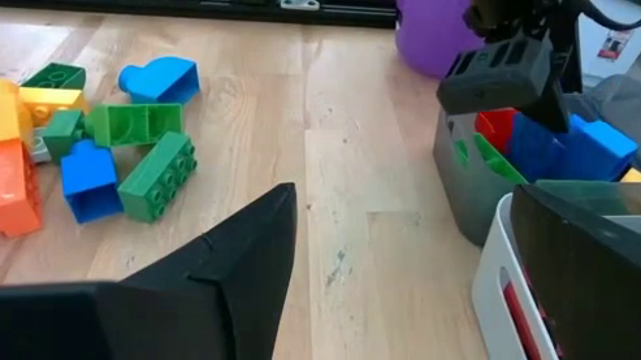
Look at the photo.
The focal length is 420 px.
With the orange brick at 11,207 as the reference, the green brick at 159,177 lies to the right in the picture.
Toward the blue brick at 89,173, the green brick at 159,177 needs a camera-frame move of 4.3 cm left, 0.4 cm up and 1.0 cm back.
